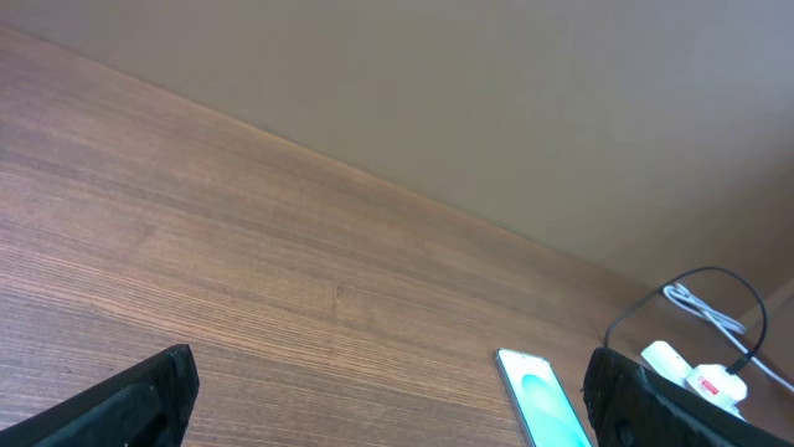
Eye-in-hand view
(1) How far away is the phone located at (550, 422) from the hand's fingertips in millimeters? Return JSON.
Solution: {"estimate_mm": 332}
